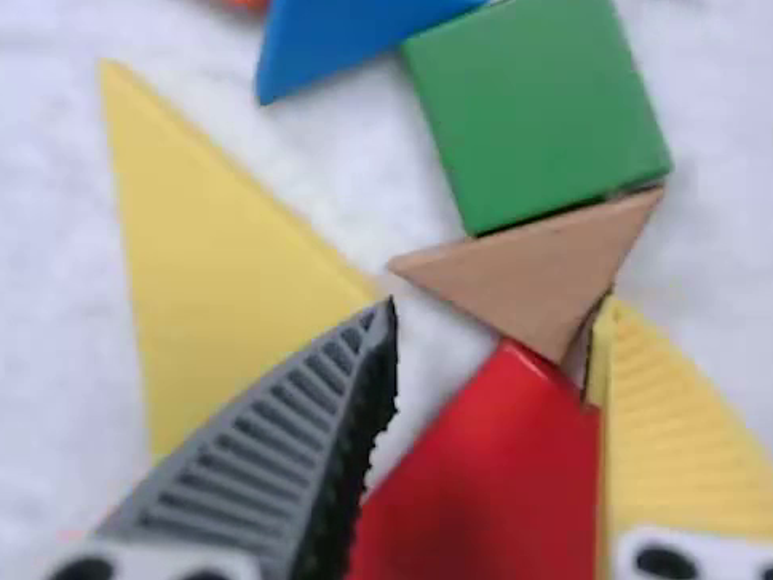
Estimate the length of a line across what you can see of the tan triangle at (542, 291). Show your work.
True size ~ 2.6 cm
Endpoints: (524, 225), (562, 364)
Size in pixels = sqrt((562 - 524)**2 + (364 - 225)**2) = 144 px
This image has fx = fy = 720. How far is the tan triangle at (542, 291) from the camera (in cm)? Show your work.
Depth = focal length * true size / size in pixels = 720 * 2.6 / 144 = 13.0 cm
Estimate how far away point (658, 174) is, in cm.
12.0
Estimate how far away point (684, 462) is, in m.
0.096
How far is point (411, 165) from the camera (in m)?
0.135
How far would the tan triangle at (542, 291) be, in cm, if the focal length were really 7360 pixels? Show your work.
Depth = focal length * true size / size in pixels = 7360 * 2.6 / 144 = 132.9 cm
